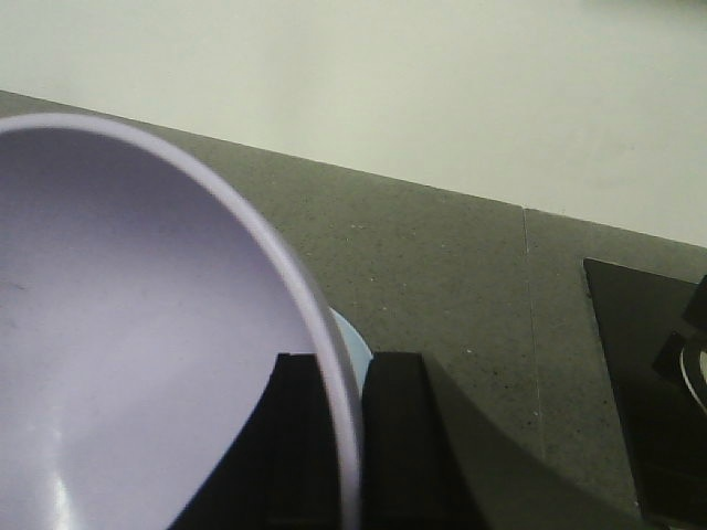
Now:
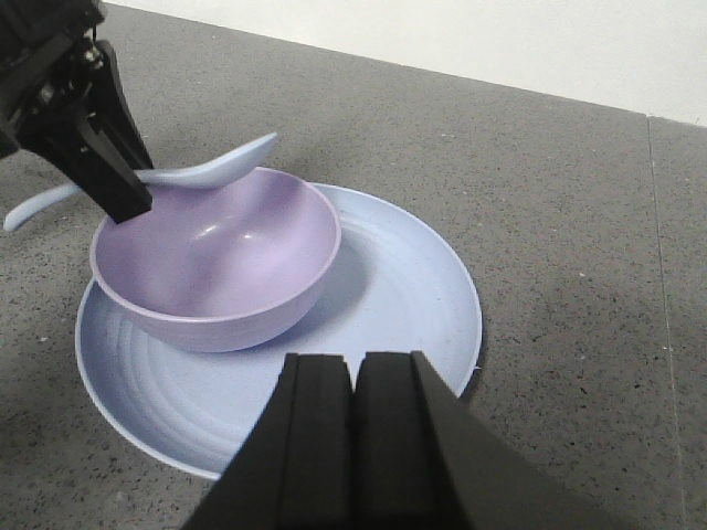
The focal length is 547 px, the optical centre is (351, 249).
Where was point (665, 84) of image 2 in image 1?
[535, 182]
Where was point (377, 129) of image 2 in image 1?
[294, 221]
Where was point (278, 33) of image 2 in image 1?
[202, 130]
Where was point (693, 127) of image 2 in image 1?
[560, 217]
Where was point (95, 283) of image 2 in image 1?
hidden
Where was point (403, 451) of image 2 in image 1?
on the gripper
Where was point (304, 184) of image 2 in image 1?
hidden
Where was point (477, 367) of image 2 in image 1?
hidden
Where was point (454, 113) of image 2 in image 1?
[362, 205]
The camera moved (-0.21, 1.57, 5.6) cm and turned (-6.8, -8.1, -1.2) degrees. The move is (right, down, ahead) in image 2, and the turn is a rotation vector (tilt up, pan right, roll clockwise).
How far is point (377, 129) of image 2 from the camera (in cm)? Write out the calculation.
Same point in image 1: (294, 221)
Lens distortion: small
Without the rotation = (294, 221) rotated by (6.8, 8.1, 1.2) degrees = (373, 155)
Shift in y = 155 − 129 = 26 px
Pixels from centre = 155 − 249 = -94 px
Depth = (focal length × move down − pixels from centre × move ahead) / shift = (547 × 1.57 − (-94) × 5.6) / 26 = (858.79 − (-526.4)) / 26 = 1385.19 / 26 = 53.3 cm
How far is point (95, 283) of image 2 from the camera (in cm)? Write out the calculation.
Same point in image 1: hidden, so can't triangulate
Depth by eye ≈ 31.5 cm
